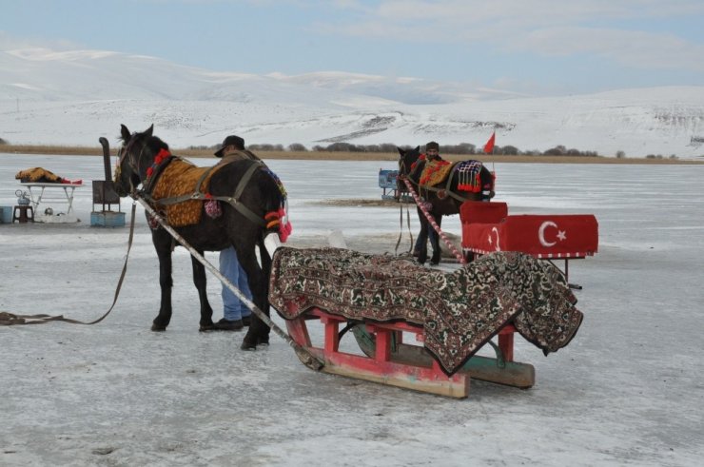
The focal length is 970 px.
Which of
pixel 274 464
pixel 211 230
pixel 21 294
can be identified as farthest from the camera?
pixel 21 294

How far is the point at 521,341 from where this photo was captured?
316 inches

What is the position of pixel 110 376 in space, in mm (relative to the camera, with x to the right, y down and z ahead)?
(-1652, 978, 6633)

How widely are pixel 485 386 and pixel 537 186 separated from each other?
31.8m

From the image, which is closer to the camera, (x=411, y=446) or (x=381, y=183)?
(x=411, y=446)

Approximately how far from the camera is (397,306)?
6117 mm

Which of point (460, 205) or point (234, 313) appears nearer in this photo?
point (234, 313)

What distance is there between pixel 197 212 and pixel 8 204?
15.8 metres

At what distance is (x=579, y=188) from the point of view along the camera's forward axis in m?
36.5

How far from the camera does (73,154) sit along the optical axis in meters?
78.2

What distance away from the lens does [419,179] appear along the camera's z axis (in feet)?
44.9

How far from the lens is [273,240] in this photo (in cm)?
727

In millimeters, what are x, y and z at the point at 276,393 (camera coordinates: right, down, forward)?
(-486, 1027, 6219)

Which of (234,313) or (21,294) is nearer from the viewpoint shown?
(234,313)

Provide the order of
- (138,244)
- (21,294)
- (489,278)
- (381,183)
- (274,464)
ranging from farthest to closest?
(381,183)
(138,244)
(21,294)
(489,278)
(274,464)

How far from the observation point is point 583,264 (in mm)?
13094

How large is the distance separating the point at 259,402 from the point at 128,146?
338 cm

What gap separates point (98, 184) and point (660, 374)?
491 inches

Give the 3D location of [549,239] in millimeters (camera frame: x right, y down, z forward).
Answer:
(2111, 61, 10352)

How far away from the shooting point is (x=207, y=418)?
18.4 feet

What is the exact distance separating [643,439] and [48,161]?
5657 cm

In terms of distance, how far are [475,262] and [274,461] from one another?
201 cm

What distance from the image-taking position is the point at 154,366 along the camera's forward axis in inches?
273
